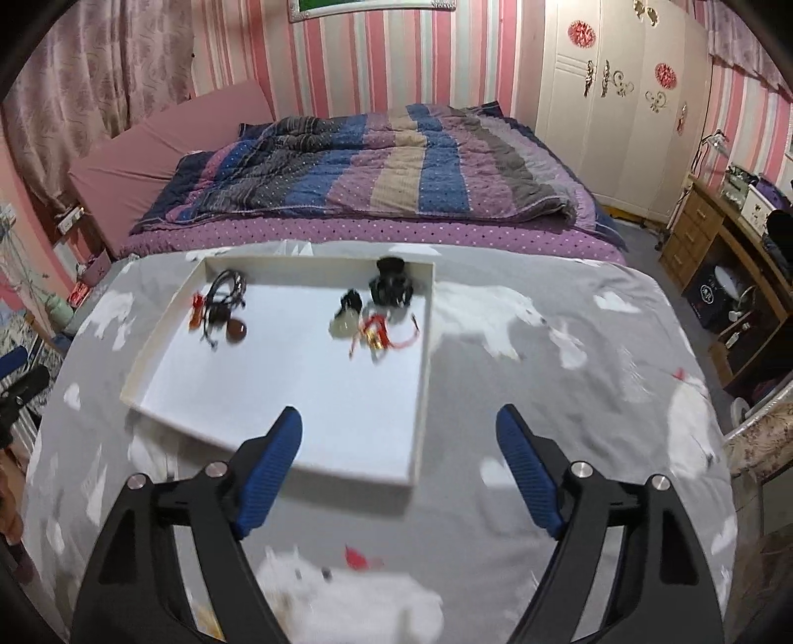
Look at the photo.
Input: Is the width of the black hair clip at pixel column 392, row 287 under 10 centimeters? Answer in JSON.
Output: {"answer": true}
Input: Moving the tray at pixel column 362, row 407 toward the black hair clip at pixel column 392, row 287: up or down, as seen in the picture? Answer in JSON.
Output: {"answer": "up"}
